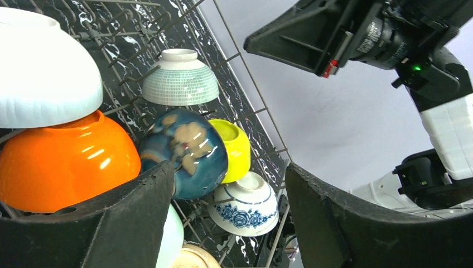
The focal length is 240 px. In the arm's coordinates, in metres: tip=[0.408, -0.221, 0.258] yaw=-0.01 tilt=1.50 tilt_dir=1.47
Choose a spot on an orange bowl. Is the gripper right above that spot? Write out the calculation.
Orange bowl: at (68, 161)
Spot straight below the gripper: (58, 221)
Gap right in the image ≈ -0.049 m, ignoring height (the point only appears right of the landing spot because of the viewpoint)
Gap up in the image ≈ 0.019 m
Image right, in the arm's axes = (cos(yaw), sin(yaw)) = (cos(-0.01), sin(-0.01)) = (1.000, -0.010)
Image up, in the arm's axes = (-sin(yaw), cos(yaw)) = (0.010, 1.000)
Move = gap right × image right + gap up × image up = -0.049 × (1.000, -0.010) + 0.019 × (0.010, 1.000) = (-0.049, 0.019) m
Goal = tip + move = (0.408, -0.221) + (-0.049, 0.019) = (0.359, -0.202) m
Length of the move = √((-0.049)² + 0.019²) = 0.053 m
Lined up (within 0.02 m)? 0.053 ≥ 0.02, so no
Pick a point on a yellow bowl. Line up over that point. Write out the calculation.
Yellow bowl: at (232, 134)
Spot straight below the gripper: (58, 221)
Gap right in the image ≈ 0.132 m
Gap up in the image ≈ 0.132 m
Image right, in the arm's axes = (cos(yaw), sin(yaw)) = (cos(-0.01), sin(-0.01)) = (1.000, -0.010)
Image up, in the arm's axes = (-sin(yaw), cos(yaw)) = (0.010, 1.000)
Move = gap right × image right + gap up × image up = 0.132 × (1.000, -0.010) + 0.132 × (0.010, 1.000) = (0.133, 0.131) m
Goal = tip + move = (0.408, -0.221) + (0.133, 0.131) = (0.541, -0.090) m
Length of the move = √(0.133² + 0.131²) = 0.187 m
Lined up already (within 0.02 m)? 0.187 ≥ 0.02, so no
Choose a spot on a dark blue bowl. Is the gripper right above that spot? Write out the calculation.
Dark blue bowl: at (181, 140)
Spot straight below the gripper: (58, 221)
Gap right in the image ≈ 0.041 m
Gap up in the image ≈ 0.075 m
Image right, in the arm's axes = (cos(yaw), sin(yaw)) = (cos(-0.01), sin(-0.01)) = (1.000, -0.010)
Image up, in the arm's axes = (-sin(yaw), cos(yaw)) = (0.010, 1.000)
Move = gap right × image right + gap up × image up = 0.041 × (1.000, -0.010) + 0.075 × (0.010, 1.000) = (0.042, 0.075) m
Goal = tip + move = (0.408, -0.221) + (0.042, 0.075) = (0.450, -0.146) m
Length of the move = √(0.042² + 0.075²) = 0.086 m
Lined up (within 0.02 m)? 0.086 ≥ 0.02, so no
